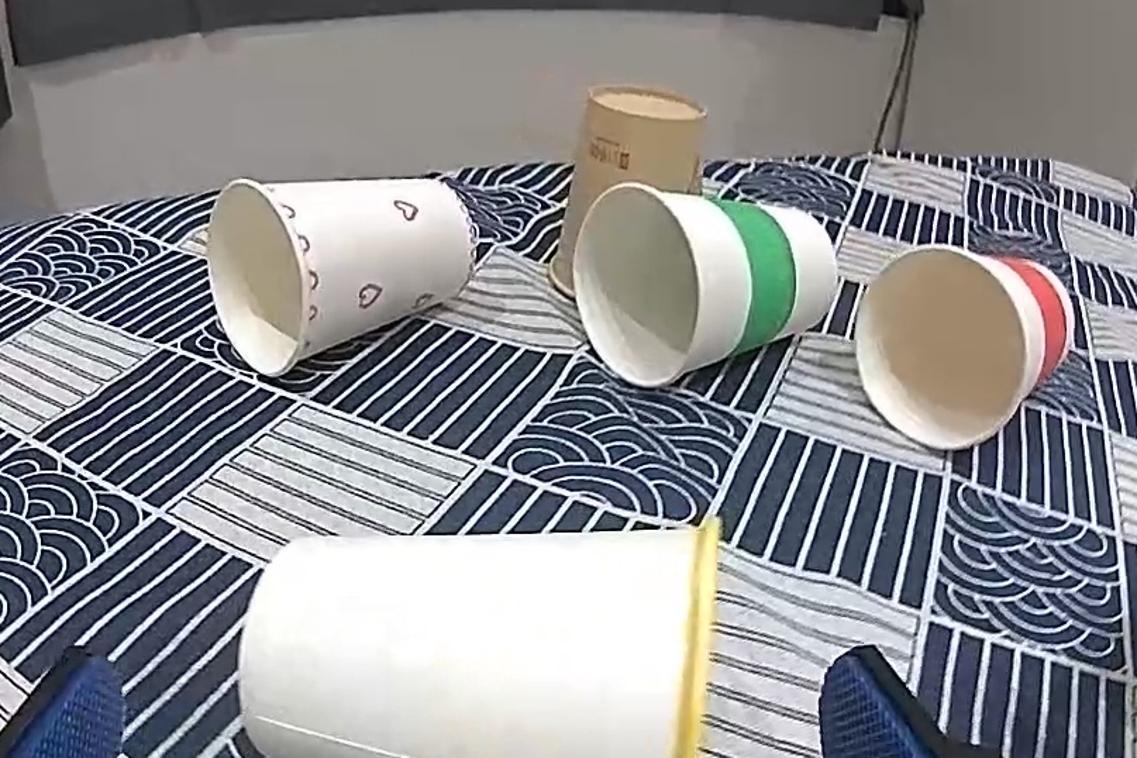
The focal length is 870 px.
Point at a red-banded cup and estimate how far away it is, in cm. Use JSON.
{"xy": [961, 338], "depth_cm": 27.9}
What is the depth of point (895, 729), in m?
0.088
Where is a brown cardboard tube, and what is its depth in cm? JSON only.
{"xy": [633, 155], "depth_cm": 33.3}
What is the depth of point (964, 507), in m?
0.263
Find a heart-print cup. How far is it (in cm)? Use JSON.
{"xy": [327, 282], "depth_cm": 29.6}
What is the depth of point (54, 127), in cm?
93.9
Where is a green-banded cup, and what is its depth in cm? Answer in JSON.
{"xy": [693, 297], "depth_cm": 30.4}
